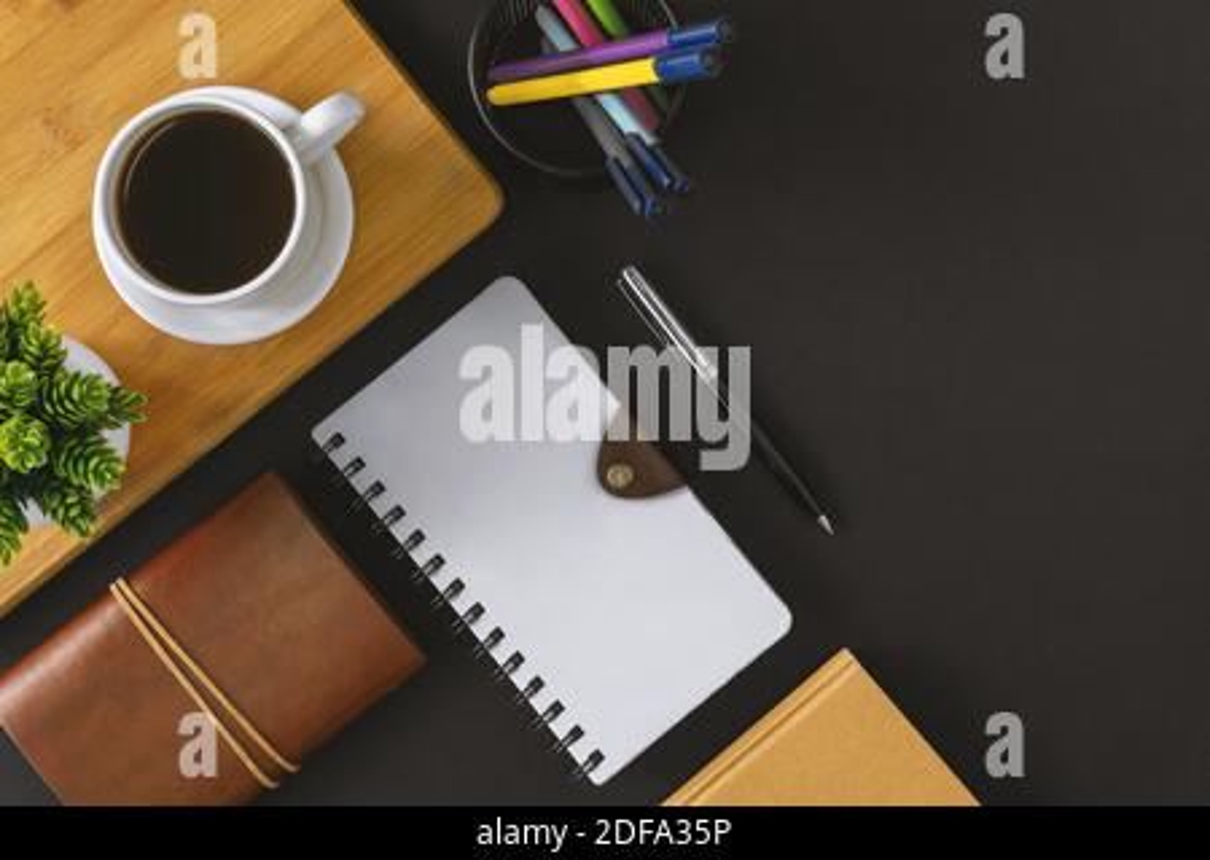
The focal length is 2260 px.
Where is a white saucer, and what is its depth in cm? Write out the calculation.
Pixel: (286, 286)
Endpoints: (184, 339), (342, 165)
Size in the image = sqrt((342 - 184)**2 + (339 - 165)**2) = 235 px
Real size ~ 9.1 cm
Distance from the camera = focal length * real size / size in the image = 2260 * 9.1 / 235 = 87.5 cm
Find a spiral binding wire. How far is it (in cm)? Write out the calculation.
Pixel: (453, 597)
Endpoints: (326, 442), (592, 769)
Size in the image = sqrt((592 - 326)**2 + (769 - 442)**2) = 422 px
Real size ~ 18.0 cm
Distance from the camera = focal length * real size / size in the image = 2260 * 18.0 / 422 = 96.4 cm
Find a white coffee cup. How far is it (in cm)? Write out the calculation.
Pixel: (291, 151)
Endpoints: (98, 237), (364, 116)
Size in the image = sqrt((364 - 98)**2 + (237 - 116)**2) = 292 px
Real size ~ 10.8 cm
Distance from the camera = focal length * real size / size in the image = 2260 * 10.8 / 292 = 83.6 cm
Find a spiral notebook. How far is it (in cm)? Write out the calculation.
Pixel: (552, 544)
Endpoints: (391, 372), (697, 705)
Size in the image = sqrt((697 - 391)**2 + (705 - 372)**2) = 452 px
Real size ~ 19.3 cm
Distance from the camera = focal length * real size / size in the image = 2260 * 19.3 / 452 = 96.5 cm
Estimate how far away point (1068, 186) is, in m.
0.97
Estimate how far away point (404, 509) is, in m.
0.96
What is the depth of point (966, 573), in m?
0.98
